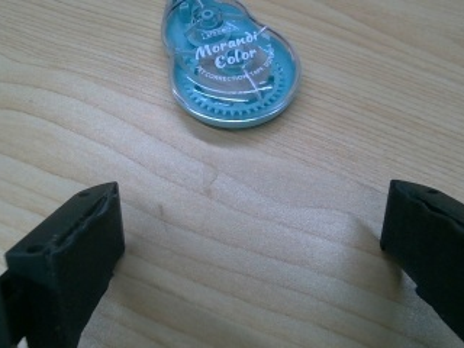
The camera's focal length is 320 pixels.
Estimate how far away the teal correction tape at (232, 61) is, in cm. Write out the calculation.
Actual span ≈ 5.1 cm
Edges: (171, 64), (296, 64)
Apparent span = 296 - 171 = 125 px
Distance from the camera = focal length · actual span / apparent span = 320 · 5.1 / 125 = 13.1 cm
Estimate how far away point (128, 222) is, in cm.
10.4
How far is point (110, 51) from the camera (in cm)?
14.4
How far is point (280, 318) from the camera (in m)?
0.091
